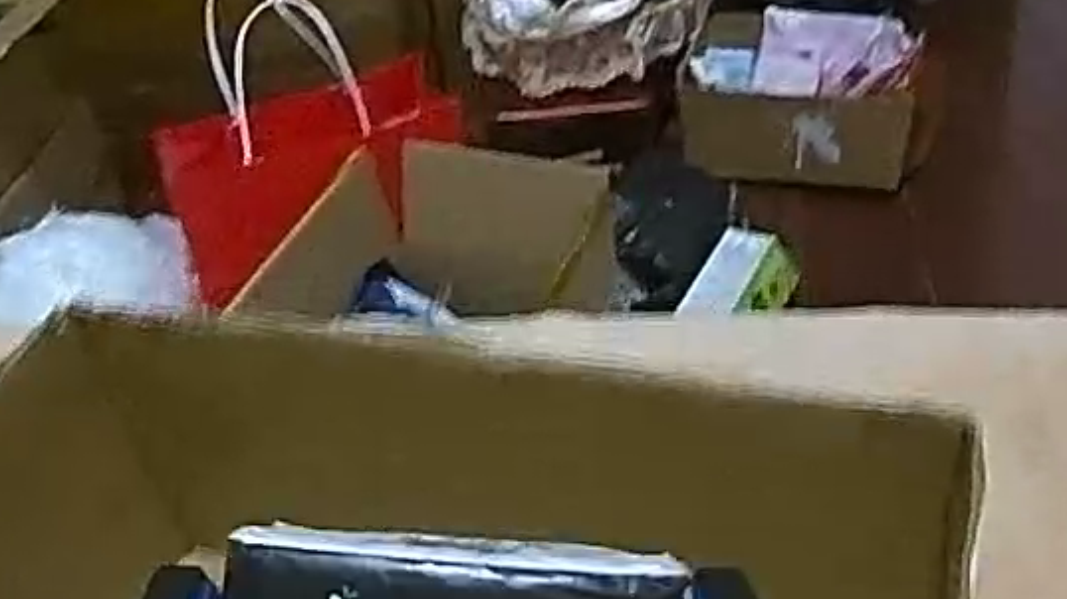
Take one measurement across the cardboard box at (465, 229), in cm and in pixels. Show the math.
Real size ≈ 22.2 cm
Edges: (291, 232), (610, 228)
Apparent size = √((610 - 291)² + (232 - 228)²) = 319 px
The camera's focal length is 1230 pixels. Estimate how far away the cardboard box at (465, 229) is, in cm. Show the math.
Distance = focal length · real size / apparent size = 1230 · 22.2 / 319 = 85.6 cm
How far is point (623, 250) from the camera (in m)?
1.03
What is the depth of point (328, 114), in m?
0.96
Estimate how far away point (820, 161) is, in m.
1.20
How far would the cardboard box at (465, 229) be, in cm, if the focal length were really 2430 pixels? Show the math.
Distance = focal length · real size / apparent size = 2430 · 22.2 / 319 = 169.1 cm
